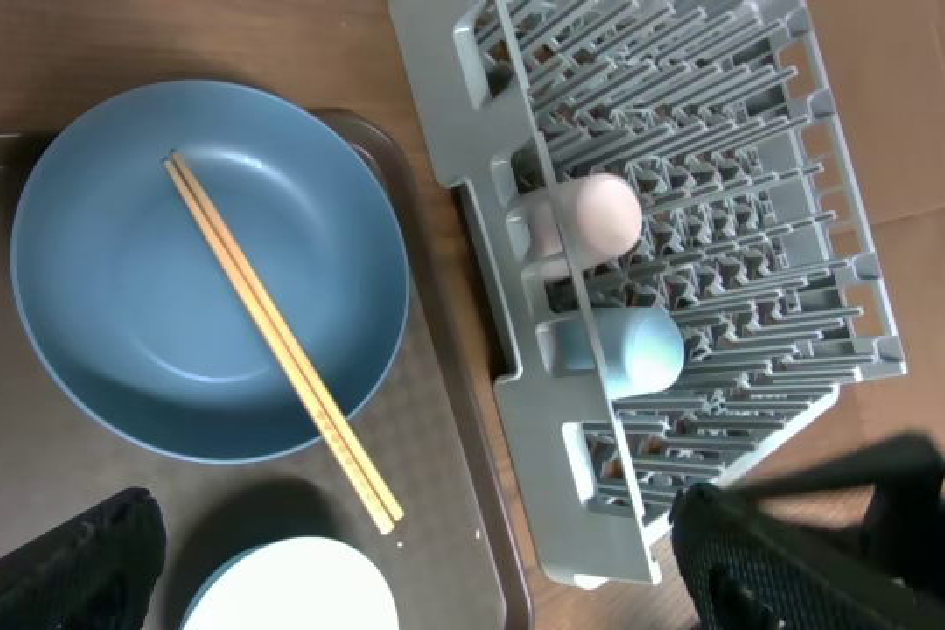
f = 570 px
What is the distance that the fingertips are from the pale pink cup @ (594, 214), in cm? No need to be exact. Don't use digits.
thirty-one centimetres
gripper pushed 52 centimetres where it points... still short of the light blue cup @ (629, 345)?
no
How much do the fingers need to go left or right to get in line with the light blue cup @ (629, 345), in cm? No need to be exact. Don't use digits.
fourteen centimetres right
